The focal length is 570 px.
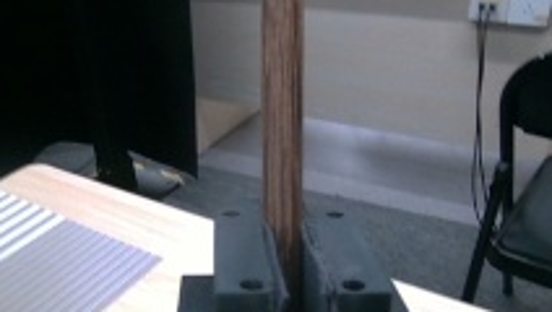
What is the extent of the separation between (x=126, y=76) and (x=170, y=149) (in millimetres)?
254

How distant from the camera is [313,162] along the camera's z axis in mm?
2063

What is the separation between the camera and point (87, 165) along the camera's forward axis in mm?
1890

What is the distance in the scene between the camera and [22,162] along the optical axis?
180.3 cm

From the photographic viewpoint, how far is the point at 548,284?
90.8cm

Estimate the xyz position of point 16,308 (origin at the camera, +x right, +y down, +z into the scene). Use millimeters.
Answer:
(-241, 141, 498)

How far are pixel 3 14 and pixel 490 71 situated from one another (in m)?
1.344

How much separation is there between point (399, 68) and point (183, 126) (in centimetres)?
62.7

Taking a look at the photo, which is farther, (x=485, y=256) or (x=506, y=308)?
(x=506, y=308)

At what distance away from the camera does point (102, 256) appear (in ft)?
1.846

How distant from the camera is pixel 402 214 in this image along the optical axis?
173.6 centimetres

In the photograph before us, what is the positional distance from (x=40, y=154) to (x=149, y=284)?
1.503 m

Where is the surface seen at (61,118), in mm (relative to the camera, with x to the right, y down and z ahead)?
(-730, -128, 1883)

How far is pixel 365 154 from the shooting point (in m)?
2.081

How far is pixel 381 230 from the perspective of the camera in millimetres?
1684

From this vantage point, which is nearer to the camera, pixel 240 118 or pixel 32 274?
pixel 32 274

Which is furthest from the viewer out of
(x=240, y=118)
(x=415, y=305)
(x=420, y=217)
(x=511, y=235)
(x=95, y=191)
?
(x=240, y=118)
